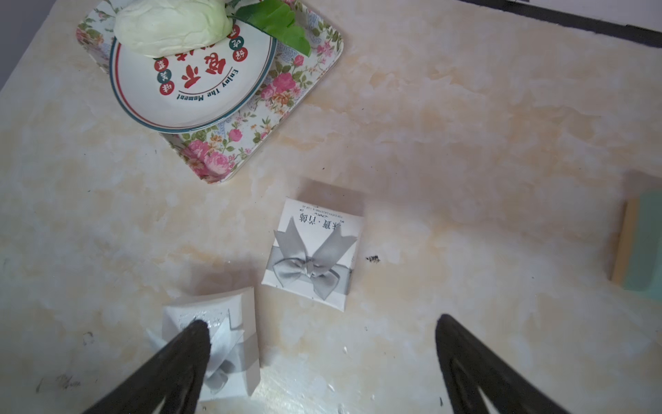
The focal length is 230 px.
Q: What's the left-right separation from the fingertips to the grey bow located at (297,265)? Use a full sentence.
A: The side-to-side move that centers the gripper on the grey bow located at (297,265) is 2.2 cm to the left.
Q: How far forward of the tool tip is the grey bow located at (297,265), along the tool axis? Use a full sentence.
A: Only counting the approach direction, the grey bow located at (297,265) is forward of the fingertip plane by 8.8 cm.
